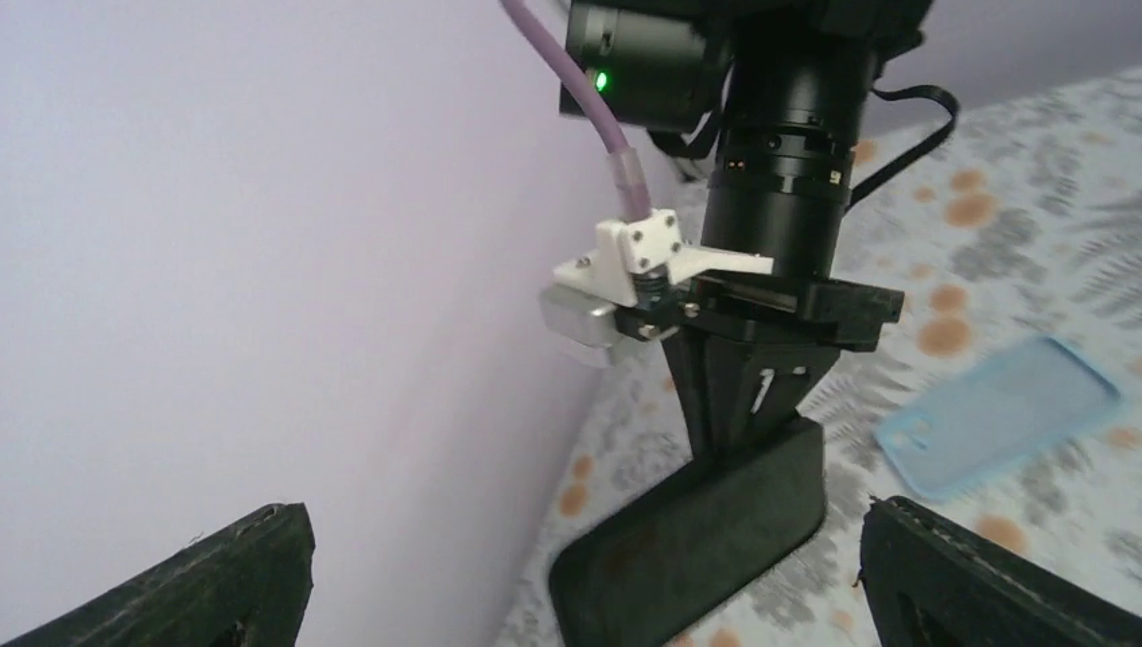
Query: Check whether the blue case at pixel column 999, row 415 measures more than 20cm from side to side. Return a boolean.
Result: false
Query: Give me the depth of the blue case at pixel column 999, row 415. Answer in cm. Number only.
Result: 44.4
